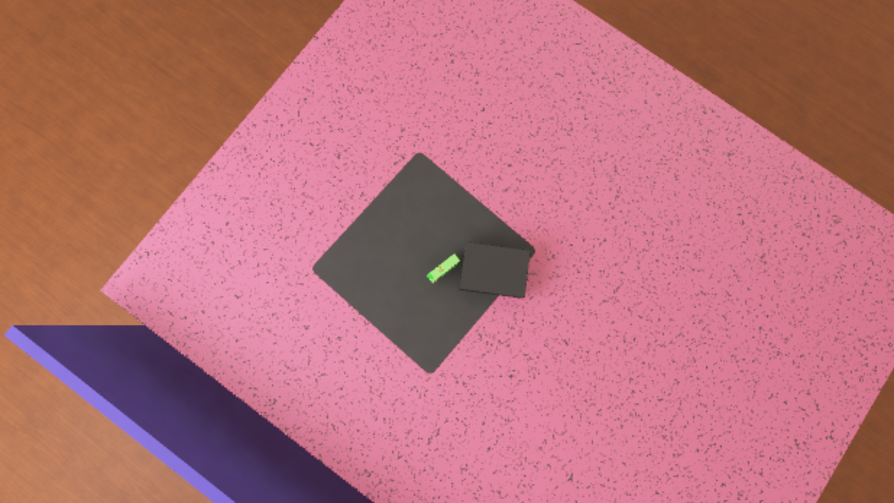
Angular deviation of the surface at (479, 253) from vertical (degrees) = 90 deg
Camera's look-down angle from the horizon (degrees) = 82 deg
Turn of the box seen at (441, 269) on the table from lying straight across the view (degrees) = 38 deg
